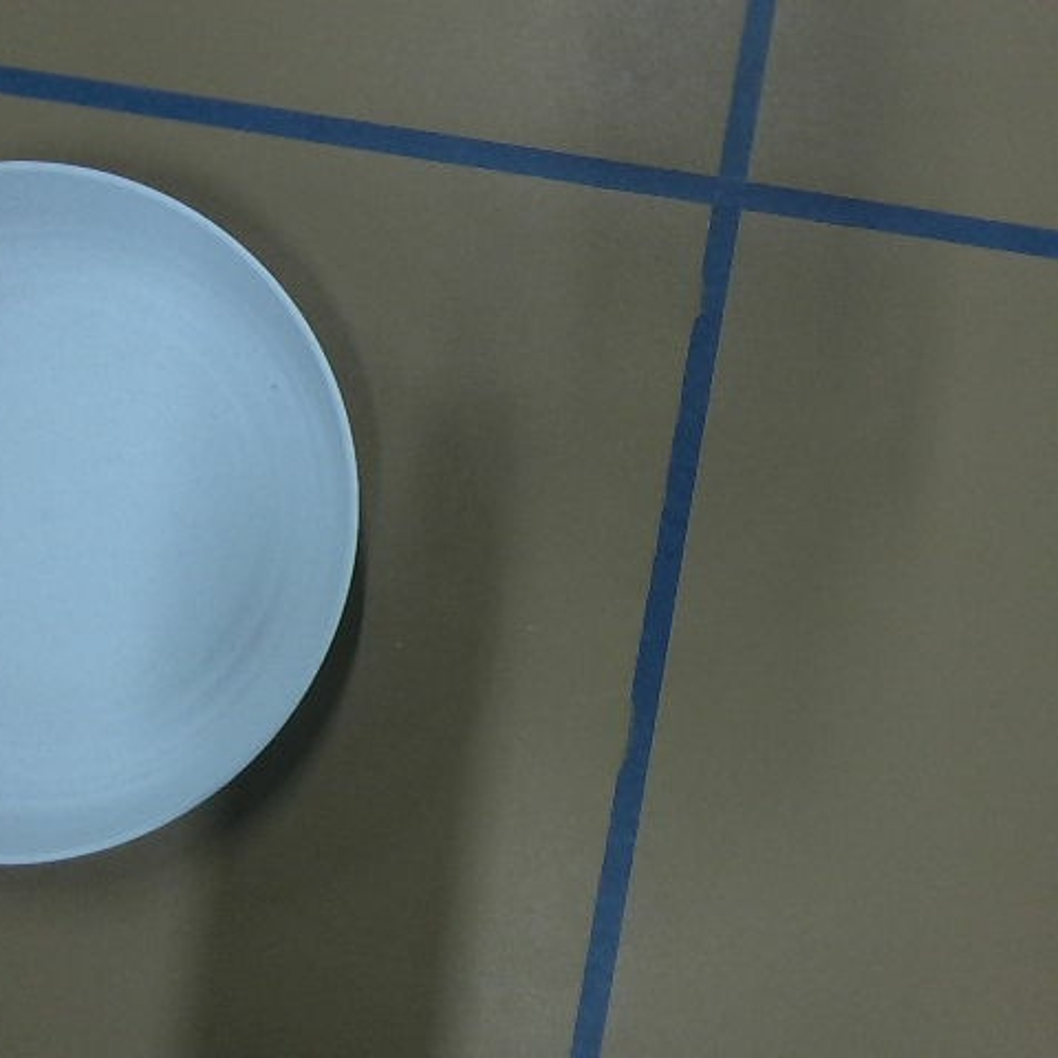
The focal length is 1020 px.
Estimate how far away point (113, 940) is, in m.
0.354
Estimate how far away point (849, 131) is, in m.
0.361
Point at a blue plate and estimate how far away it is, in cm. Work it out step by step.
Pixel: (82, 508)
Opposite edges: (110, 175), (110, 847)
Apparent size = 847 - 175 = 672 px
Physical size ≈ 22.3 cm
Depth = focal length * physical size / apparent size = 1020 * 22.3 / 672 = 33.8 cm
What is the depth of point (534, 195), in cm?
36.1
